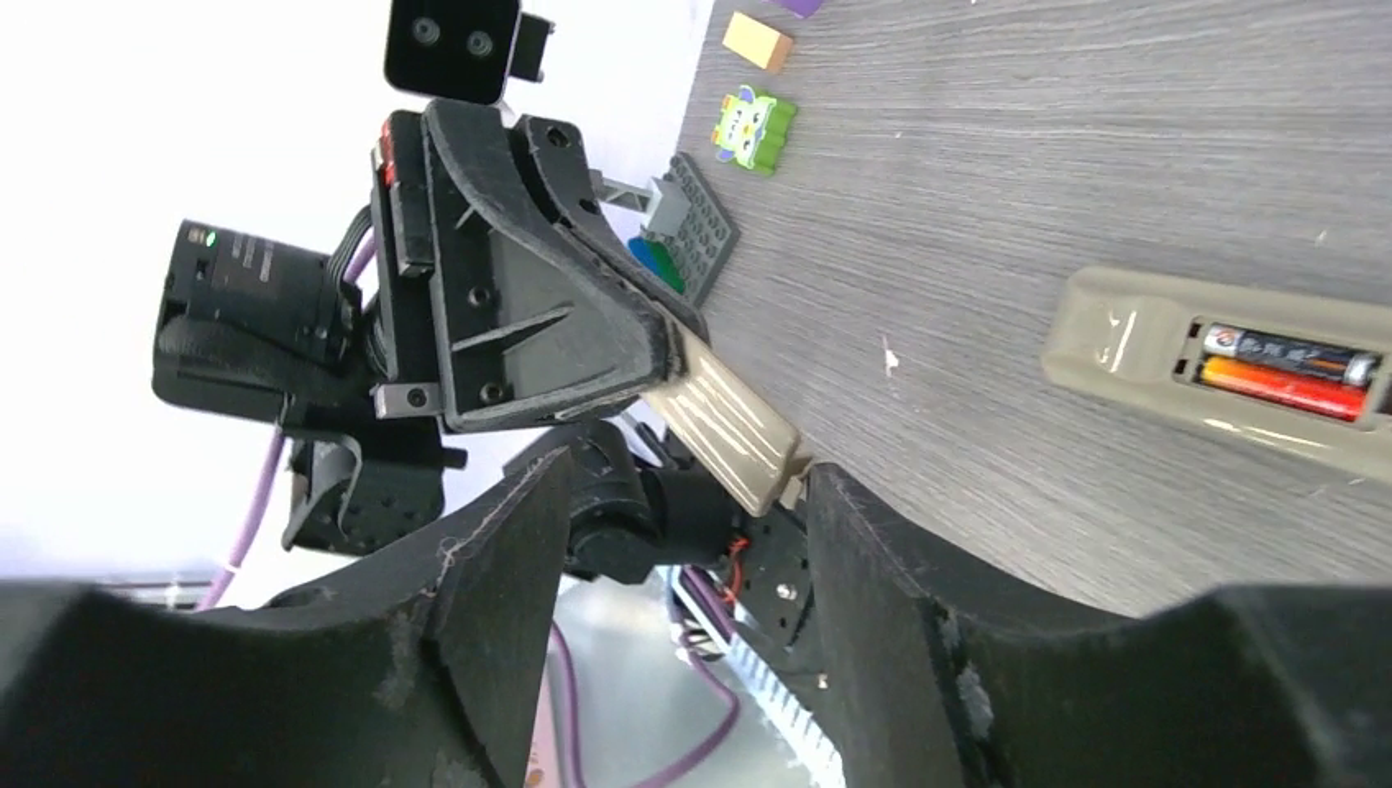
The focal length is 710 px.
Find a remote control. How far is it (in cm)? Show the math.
Pixel: (1133, 353)
Edge pixels: (1213, 431), (1255, 288)
Size in the image = sqrt((1255 - 1213)^2 + (431 - 288)^2) = 149 px
True size: about 4.8 cm
Distance from the camera = focal length * true size / size in the image = 710 * 4.8 / 149 = 22.9 cm
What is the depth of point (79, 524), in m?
0.564
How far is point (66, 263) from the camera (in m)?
0.508
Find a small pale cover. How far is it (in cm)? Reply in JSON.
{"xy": [723, 430], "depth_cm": 15.5}
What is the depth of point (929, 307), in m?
0.363
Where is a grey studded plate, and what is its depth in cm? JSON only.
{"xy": [698, 214], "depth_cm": 55.3}
